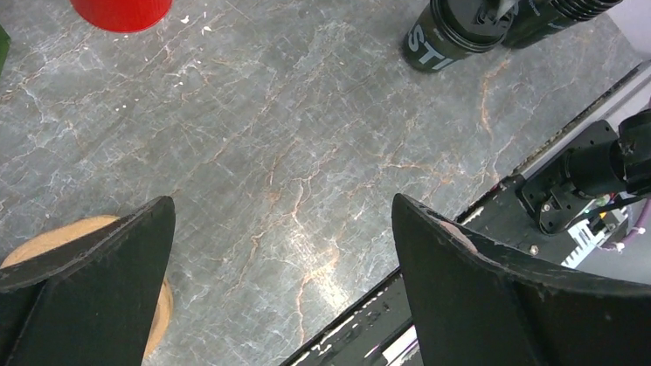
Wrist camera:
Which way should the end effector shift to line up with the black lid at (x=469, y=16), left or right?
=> Right.
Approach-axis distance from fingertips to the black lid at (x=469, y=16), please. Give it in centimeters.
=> Approximately 26.8 cm.
